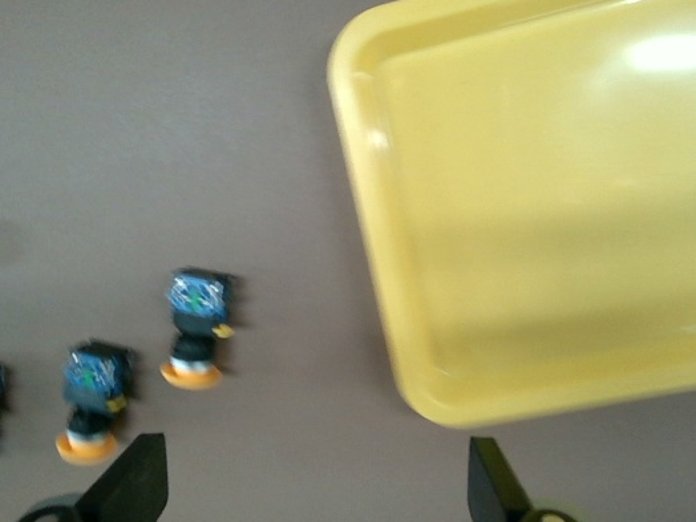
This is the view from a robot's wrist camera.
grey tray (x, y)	not found
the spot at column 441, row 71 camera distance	13 inches
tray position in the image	column 567, row 205
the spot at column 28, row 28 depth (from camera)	14 inches
